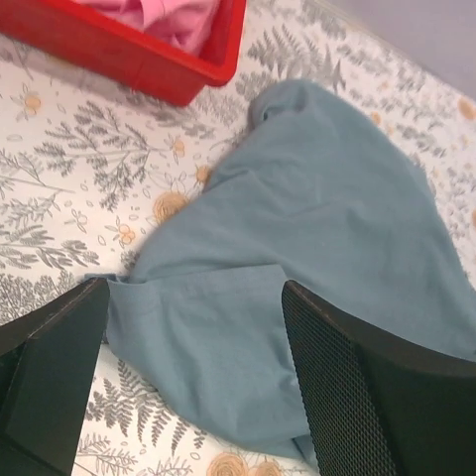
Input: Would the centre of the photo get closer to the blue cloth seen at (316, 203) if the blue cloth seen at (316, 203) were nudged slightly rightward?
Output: No.
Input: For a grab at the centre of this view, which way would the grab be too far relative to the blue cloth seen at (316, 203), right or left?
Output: Left.
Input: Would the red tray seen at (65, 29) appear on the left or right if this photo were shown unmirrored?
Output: Left.
